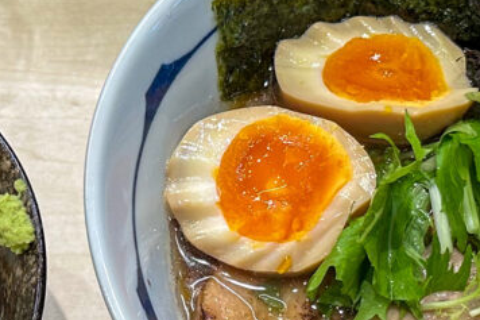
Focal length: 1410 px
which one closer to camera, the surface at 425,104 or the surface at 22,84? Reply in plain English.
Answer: Checking the surface at 425,104 against the surface at 22,84, the one with less depth is the surface at 425,104.
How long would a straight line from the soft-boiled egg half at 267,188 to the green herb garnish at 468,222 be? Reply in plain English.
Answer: The vector from the soft-boiled egg half at 267,188 to the green herb garnish at 468,222 has a length of 5.1cm.
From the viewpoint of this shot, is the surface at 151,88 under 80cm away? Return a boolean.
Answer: True
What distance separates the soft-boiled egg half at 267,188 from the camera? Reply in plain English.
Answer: Relative to the camera, the soft-boiled egg half at 267,188 sits at a depth of 36.2cm.
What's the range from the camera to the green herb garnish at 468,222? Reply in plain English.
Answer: The estimated depth of the green herb garnish at 468,222 from the camera is 35.6cm.
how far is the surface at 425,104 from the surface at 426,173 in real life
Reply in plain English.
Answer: A string stretched from the surface at 426,173 to the surface at 425,104 would measure 2.0cm.
